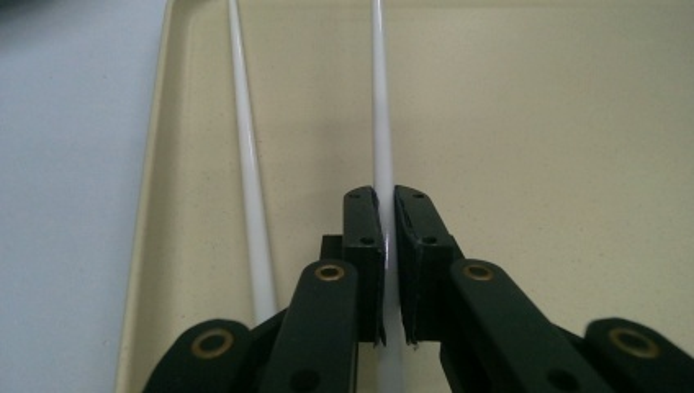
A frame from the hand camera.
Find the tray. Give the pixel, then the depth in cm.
532,123, 16.5 centimetres

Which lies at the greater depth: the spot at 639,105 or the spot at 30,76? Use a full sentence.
In terms of distance to the camera, between the spot at 639,105 and the spot at 30,76 the larger belongs to the spot at 639,105.

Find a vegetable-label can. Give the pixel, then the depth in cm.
No vegetable-label can in view, so I can't say.

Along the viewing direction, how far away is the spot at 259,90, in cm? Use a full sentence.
The estimated depth of the spot at 259,90 from the camera is 15.7 centimetres.

